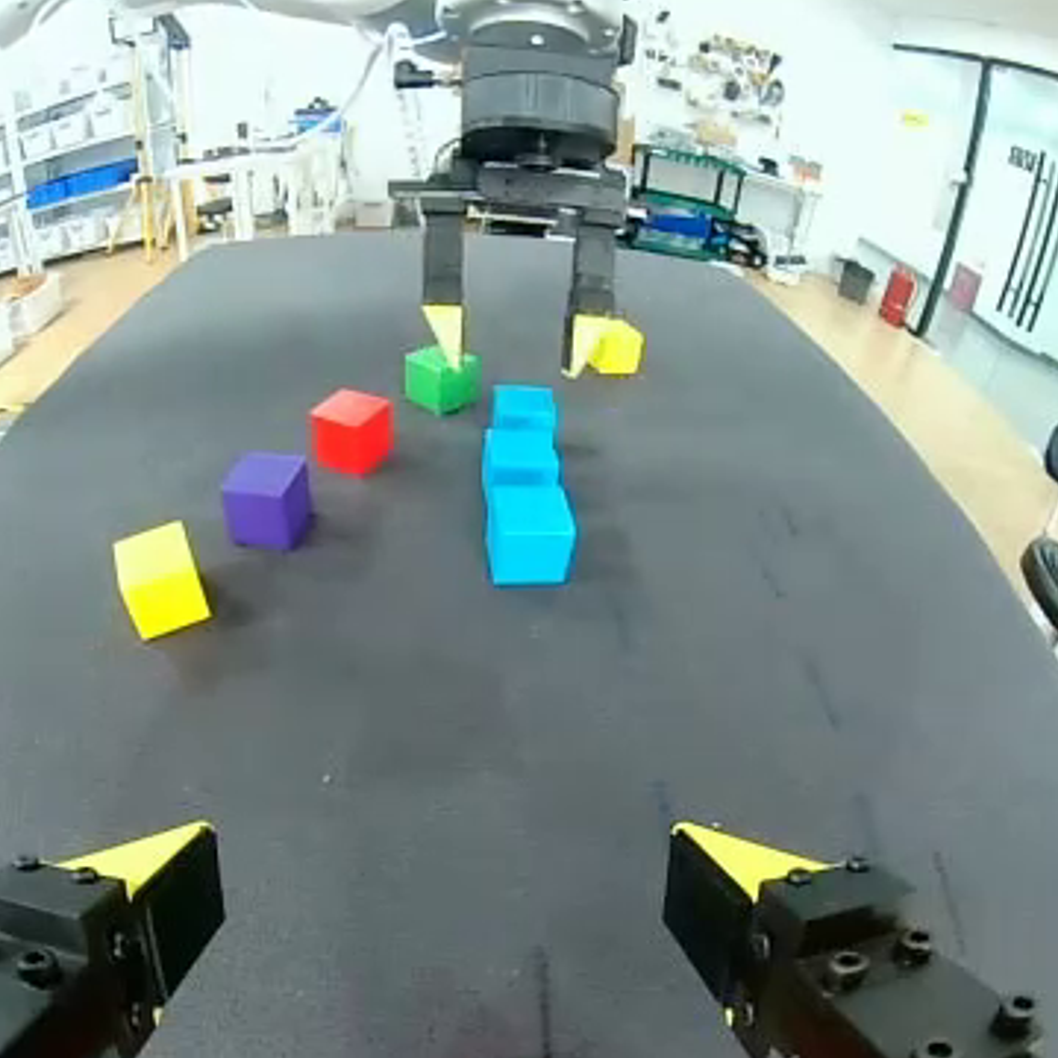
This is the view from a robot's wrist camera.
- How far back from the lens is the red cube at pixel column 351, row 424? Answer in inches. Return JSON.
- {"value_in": 11.1}
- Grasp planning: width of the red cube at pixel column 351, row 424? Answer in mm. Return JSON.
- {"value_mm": 40}
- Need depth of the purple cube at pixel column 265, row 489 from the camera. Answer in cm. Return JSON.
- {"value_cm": 24.4}
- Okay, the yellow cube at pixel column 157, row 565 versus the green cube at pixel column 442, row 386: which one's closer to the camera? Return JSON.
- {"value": "yellow cube"}
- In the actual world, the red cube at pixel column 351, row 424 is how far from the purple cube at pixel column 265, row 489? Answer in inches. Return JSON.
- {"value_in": 2.4}
